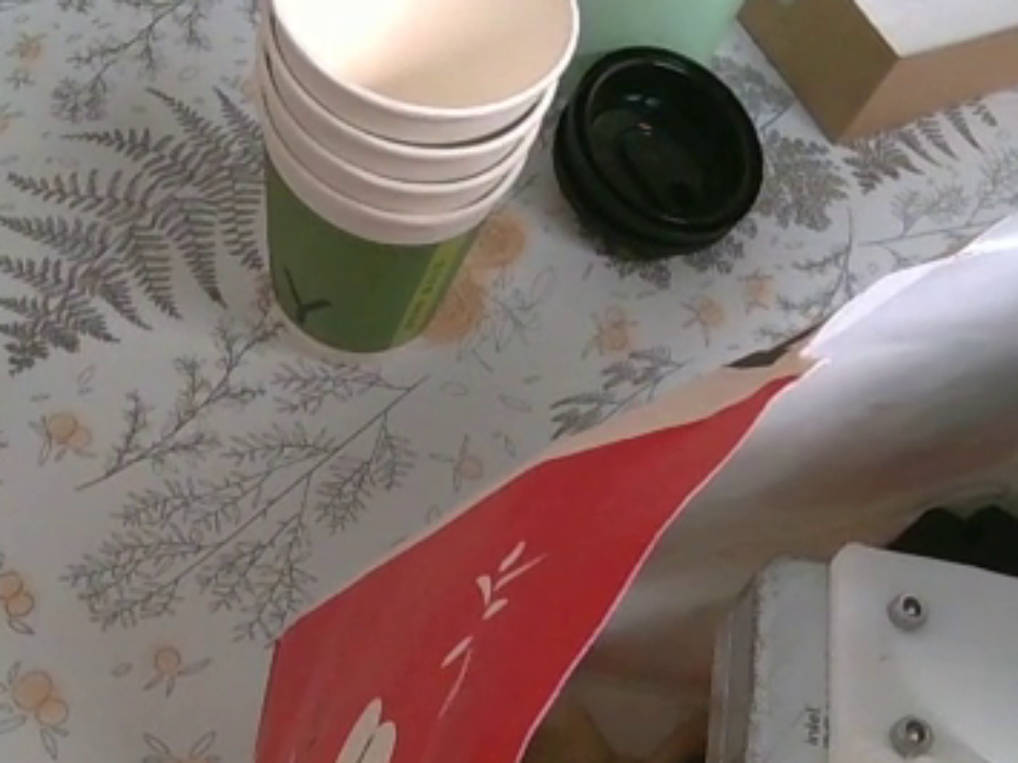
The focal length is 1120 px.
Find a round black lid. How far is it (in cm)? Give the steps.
Location: (658, 159)
Edge pixels: (582, 81), (730, 229)
Size in pixels = √((730 - 582)² + (229 - 81)²) = 209 px
Physical size ≈ 8.8 cm
Depth = focal length · physical size / size in pixels = 1120 · 8.8 / 209 = 47.2 cm
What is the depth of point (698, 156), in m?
0.491
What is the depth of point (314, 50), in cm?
32.2
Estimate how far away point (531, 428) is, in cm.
43.9
